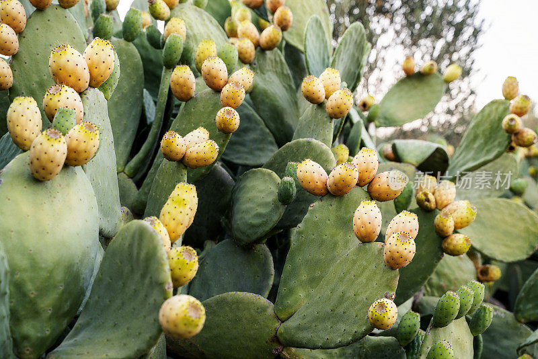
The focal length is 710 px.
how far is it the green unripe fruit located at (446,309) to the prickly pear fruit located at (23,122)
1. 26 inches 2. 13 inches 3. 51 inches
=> 1
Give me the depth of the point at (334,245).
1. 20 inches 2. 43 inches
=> 2
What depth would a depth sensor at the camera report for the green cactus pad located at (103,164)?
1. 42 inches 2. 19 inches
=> 1
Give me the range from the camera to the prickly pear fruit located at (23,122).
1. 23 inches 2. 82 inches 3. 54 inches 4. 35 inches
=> 4
